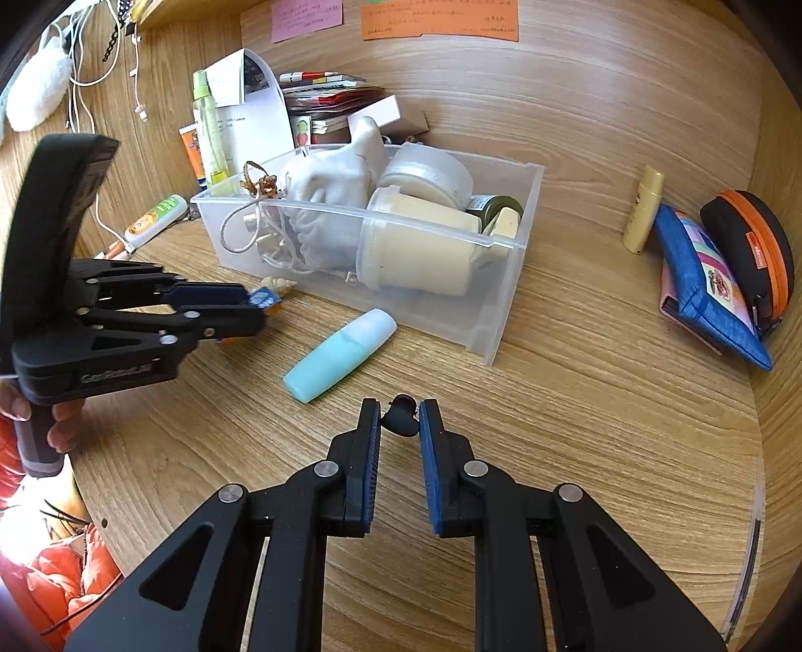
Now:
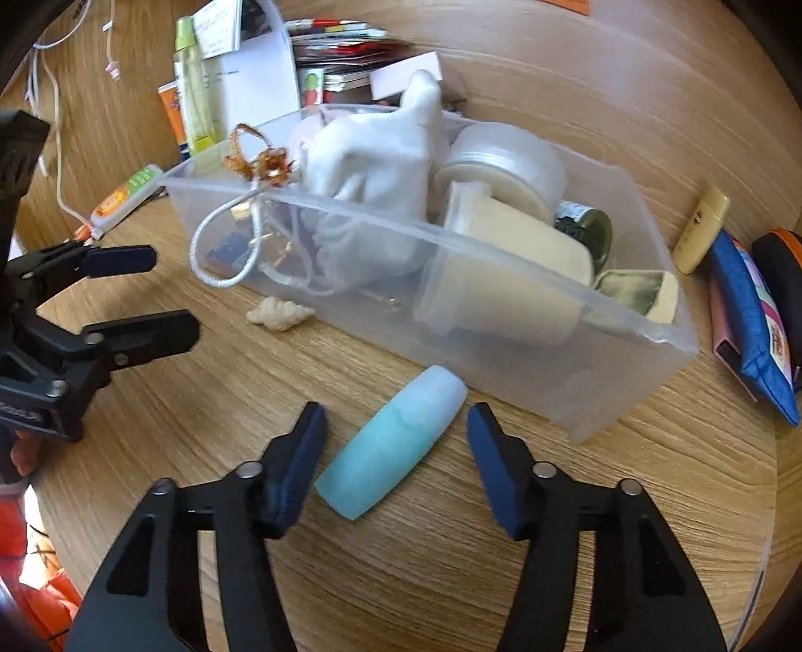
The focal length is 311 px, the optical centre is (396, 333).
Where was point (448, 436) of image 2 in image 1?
[382, 355]
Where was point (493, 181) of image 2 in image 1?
[405, 183]
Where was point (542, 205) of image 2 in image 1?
[445, 196]
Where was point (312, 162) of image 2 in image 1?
[293, 184]
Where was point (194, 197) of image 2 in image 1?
[216, 208]
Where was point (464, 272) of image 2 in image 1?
[368, 230]
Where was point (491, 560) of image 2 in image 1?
[410, 444]
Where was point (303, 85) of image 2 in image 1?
[295, 130]
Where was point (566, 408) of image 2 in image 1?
[468, 329]
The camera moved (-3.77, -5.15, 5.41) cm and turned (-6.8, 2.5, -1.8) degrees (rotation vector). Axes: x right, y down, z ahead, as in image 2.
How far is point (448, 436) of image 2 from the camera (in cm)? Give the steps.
Same point in image 1: (382, 355)
Lens distortion: small
Without the rotation = (382, 355) rotated by (6.8, -2.5, 1.8) degrees = (368, 317)
Shift in y = 317 − 436 = -119 px
Pixels from centre = 317 − 333 = -16 px
Depth = (focal length × move down − pixels from centre × move ahead) / shift = (311 × (-5.15) − (-16) × 5.41) / (-119) = (-1601.65 − (-86.56)) / (-119) = -1515.09 / (-119) = 12.7 cm
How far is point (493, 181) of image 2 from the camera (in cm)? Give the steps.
Same point in image 1: (405, 183)
Lens distortion: too large to triangulate
Depth by eye ≈ 11.4 cm
